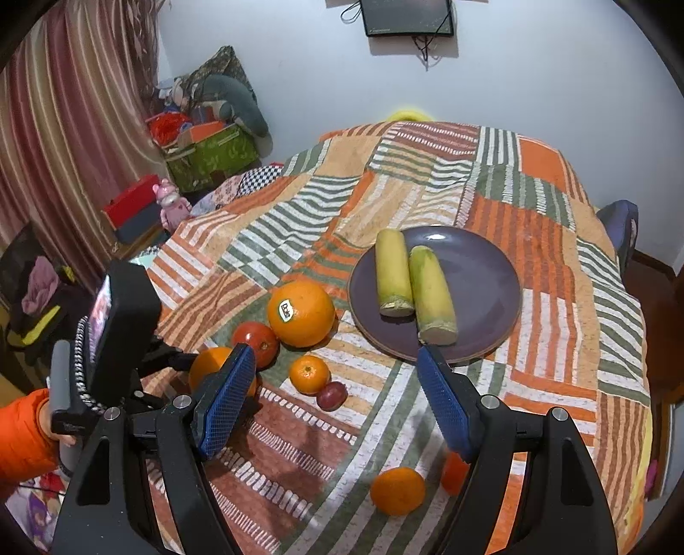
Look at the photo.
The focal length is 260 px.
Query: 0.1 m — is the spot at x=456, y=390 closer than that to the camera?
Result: yep
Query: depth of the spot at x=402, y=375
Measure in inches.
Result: Its depth is about 8.5 in.
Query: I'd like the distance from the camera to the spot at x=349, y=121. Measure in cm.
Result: About 122.6 cm.
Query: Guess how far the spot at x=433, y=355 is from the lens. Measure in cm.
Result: That's 10.0 cm.
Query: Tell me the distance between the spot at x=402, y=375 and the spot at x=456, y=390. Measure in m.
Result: 0.147 m
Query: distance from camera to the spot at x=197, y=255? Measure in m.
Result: Depth: 0.379 m.
